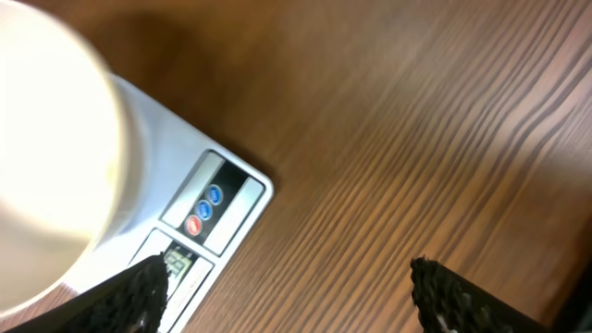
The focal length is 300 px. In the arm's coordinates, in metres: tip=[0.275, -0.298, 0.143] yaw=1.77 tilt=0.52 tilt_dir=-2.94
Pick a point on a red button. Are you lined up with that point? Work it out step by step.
Red button: pixel (191, 222)
Spot straight below the gripper: (296, 220)
Offset right in the picture ≈ -0.080 m
Offset up in the picture ≈ 0.000 m
Picture right, in the arm's axes = (cos(yaw), sin(yaw)) = (cos(1.77), sin(1.77)) = (-0.198, 0.980)
Picture up, in the arm's axes = (-sin(yaw), cos(yaw)) = (-0.980, -0.198)
Move = offset right × picture right + offset up × picture up = -0.080 × (-0.198, 0.980) + 0.000 × (-0.980, -0.198) = (0.016, -0.078) m
Goal = tip + move = (0.275, -0.298) + (0.016, -0.078) = (0.291, -0.376) m
Length of the move = √(0.016² + (-0.078)²) = 0.080 m
Lined up (within 0.02 m)? 0.080 ≥ 0.02, so no
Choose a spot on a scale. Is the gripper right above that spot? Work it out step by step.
Scale: pixel (206, 193)
Spot straight below the gripper: (296, 220)
Offset right in the picture ≈ -0.069 m
Offset up in the picture ≈ 0.022 m
Picture right, in the arm's axes = (cos(yaw), sin(yaw)) = (cos(1.77), sin(1.77)) = (-0.198, 0.980)
Picture up, in the arm's axes = (-sin(yaw), cos(yaw)) = (-0.980, -0.198)
Move = offset right × picture right + offset up × picture up = -0.069 × (-0.198, 0.980) + 0.022 × (-0.980, -0.198) = (-0.008, -0.072) m
Goal = tip + move = (0.275, -0.298) + (-0.008, -0.072) = (0.267, -0.370) m
Length of the move = √((-0.008)² + (-0.072)²) = 0.072 m
Lined up (within 0.02 m)? 0.072 ≥ 0.02, so no
